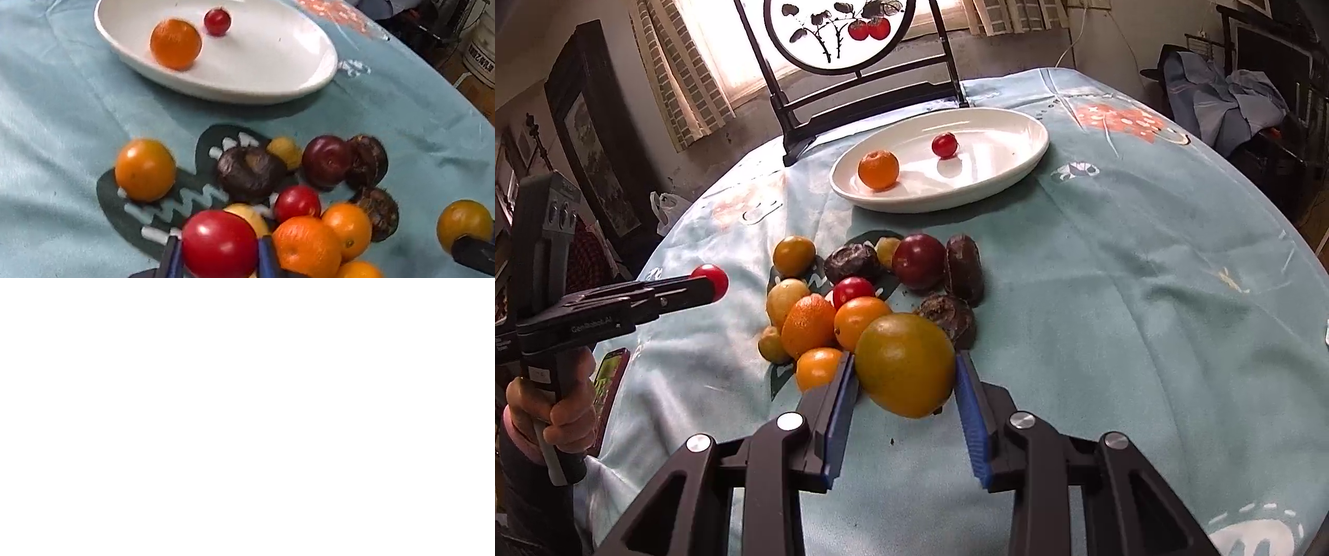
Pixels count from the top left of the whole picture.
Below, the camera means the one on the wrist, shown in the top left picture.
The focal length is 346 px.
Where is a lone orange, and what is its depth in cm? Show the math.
Pixel: (144, 169)
Endpoints: (122, 147), (168, 193)
Size in the image = sqrt((168 - 122)^2 + (193 - 147)^2) = 65 px
Physical size: about 3.9 cm
Depth = focal length * physical size / size in the image = 346 * 3.9 / 65 = 20.8 cm
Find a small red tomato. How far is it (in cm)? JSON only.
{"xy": [217, 21], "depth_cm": 35.3}
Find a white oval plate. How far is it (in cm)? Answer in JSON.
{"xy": [274, 72], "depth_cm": 34.6}
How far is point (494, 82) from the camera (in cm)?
105.6
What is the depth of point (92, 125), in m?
0.24
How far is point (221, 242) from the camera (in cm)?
12.3
